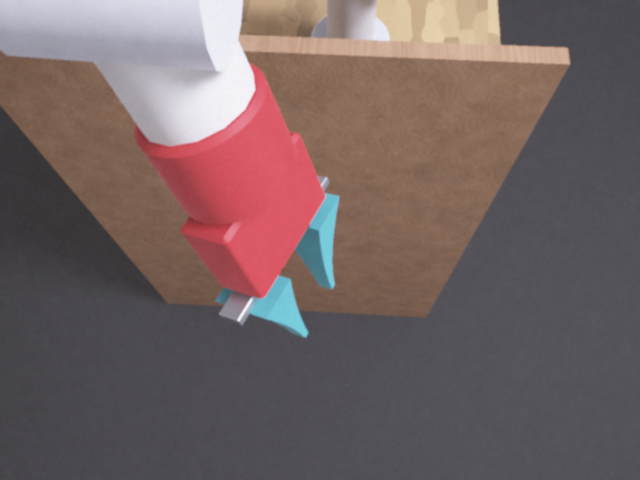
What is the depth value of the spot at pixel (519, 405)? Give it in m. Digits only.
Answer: 1.33
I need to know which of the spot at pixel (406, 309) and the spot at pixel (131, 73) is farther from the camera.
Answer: spot at pixel (406, 309)
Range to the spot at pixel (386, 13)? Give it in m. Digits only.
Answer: 0.82
